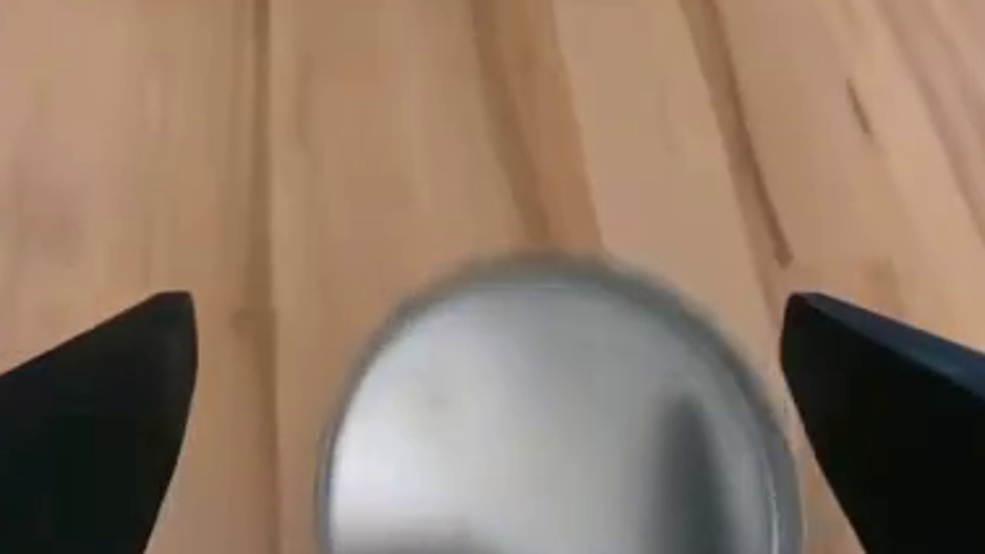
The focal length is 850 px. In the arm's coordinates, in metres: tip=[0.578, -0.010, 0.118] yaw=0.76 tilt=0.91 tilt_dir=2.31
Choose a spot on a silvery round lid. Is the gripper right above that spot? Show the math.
Silvery round lid: at (557, 448)
Going straight down, the gripper lands at: (492, 363)
Gap right in the picture ≈ 0.009 m
Gap up in the picture ≈ -0.012 m
Picture right, in the arm's axes = (cos(yaw), sin(yaw)) = (cos(0.76), sin(0.76)) = (0.725, 0.689)
Picture up, in the arm's axes = (-sin(yaw), cos(yaw)) = (-0.689, 0.725)
Move = gap right × picture right + gap up × picture up = 0.009 × (0.725, 0.689) + (-0.012) × (-0.689, 0.725) = (0.015, -0.002) m
Target = tip + move = (0.578, -0.010) + (0.015, -0.002) = (0.593, -0.012) m
Length of the move = √(0.015² + (-0.002)²) = 0.015 m
Lined up (within 0.02 m)? 0.015 < 0.02, so yes
